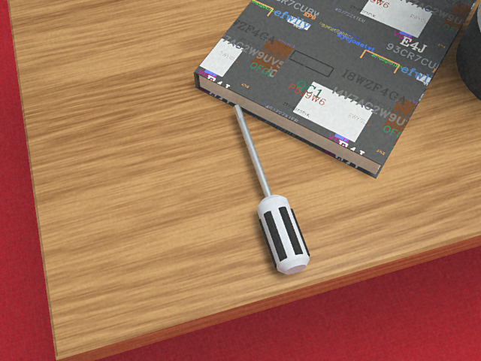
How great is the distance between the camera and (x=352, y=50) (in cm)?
36.3

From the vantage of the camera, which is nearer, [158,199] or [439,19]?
[158,199]

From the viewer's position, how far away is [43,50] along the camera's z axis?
15.35 inches

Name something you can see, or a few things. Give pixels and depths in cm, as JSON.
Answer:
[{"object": "screwdriver", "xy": [276, 216], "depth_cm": 30.8}]

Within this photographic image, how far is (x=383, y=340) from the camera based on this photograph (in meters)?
0.961

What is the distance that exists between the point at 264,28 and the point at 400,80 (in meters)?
0.097

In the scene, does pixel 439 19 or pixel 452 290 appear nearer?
pixel 439 19

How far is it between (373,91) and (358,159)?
0.046 m

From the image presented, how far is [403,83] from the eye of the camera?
1.150ft

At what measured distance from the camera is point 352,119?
0.339m

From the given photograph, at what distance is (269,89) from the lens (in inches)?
13.78

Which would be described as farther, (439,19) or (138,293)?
(439,19)

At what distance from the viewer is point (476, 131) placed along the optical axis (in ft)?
1.164

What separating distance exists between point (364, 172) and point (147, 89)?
0.154 meters

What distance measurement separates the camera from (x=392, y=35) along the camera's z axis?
369mm

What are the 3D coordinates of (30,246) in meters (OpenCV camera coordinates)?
(-0.400, 0.125, 1.049)

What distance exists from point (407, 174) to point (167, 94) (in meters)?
0.164

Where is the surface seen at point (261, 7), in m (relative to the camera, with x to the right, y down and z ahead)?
(0.014, -0.119, 0.381)
